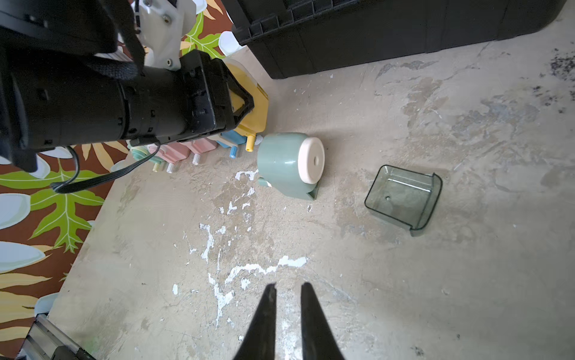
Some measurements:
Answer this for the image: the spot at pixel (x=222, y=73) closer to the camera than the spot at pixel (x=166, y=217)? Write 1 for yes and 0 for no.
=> 1
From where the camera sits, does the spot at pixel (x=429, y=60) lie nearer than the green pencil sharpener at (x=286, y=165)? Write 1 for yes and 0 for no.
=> 0
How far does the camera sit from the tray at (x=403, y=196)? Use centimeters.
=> 22.2cm
